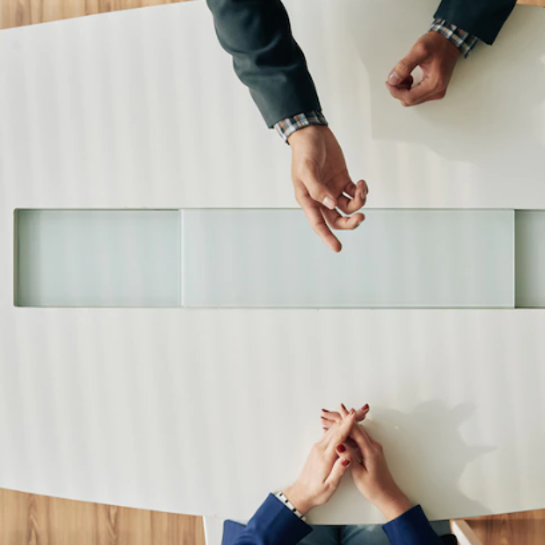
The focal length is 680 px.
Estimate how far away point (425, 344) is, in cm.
112.4
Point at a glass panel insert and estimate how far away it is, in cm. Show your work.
Pixel: (357, 268)
Edges: (184, 260), (512, 260)
Size in pixels = 512 - 184 = 328 px
Physical size: about 55.8 cm
Depth = focal length * physical size / size in pixels = 680 * 55.8 / 328 = 115.7 cm
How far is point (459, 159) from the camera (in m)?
1.127
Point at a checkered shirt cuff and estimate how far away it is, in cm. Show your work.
Pixel: (299, 123)
Edges: (275, 129), (324, 116)
Size in pixels = sqrt((324 - 275)^2 + (129 - 116)^2) = 51 px
Physical size: about 7.9 cm
Depth = focal length * physical size / size in pixels = 680 * 7.9 / 51 = 105.3 cm
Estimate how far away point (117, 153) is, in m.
1.138
